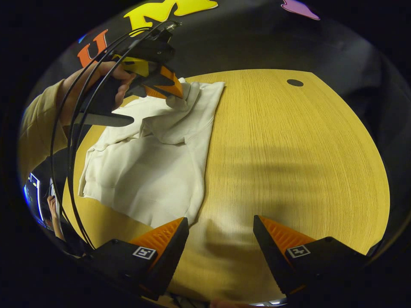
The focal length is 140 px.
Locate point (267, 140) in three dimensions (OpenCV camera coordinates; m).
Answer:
(0.108, -0.027, 0.224)

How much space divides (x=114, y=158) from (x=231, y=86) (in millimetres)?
394

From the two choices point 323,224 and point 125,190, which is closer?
point 323,224

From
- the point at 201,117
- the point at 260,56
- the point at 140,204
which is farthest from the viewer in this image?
the point at 260,56

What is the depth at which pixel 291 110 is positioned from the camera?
0.819 ft

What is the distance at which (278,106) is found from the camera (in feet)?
0.87

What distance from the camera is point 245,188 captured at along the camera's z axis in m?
0.19

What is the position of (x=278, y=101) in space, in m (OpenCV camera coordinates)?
(0.173, -0.145, 0.274)

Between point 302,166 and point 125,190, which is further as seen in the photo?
point 125,190

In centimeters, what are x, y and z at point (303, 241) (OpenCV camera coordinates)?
(7.5, 8.0, 6.5)

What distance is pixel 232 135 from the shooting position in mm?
254

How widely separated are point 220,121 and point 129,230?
315mm

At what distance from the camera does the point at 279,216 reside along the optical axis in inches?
5.90

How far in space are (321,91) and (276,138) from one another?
0.962 ft

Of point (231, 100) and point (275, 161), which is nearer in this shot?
point (275, 161)

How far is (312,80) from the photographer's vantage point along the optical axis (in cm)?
30.4

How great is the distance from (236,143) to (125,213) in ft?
0.86

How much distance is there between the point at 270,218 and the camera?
153 millimetres

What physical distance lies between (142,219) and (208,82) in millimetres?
490

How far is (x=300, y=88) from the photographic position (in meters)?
0.29

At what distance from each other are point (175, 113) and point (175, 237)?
27.7cm

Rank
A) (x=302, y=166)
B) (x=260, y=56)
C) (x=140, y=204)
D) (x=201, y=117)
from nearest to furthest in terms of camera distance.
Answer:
(x=302, y=166) → (x=140, y=204) → (x=201, y=117) → (x=260, y=56)

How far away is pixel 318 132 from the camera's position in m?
0.20
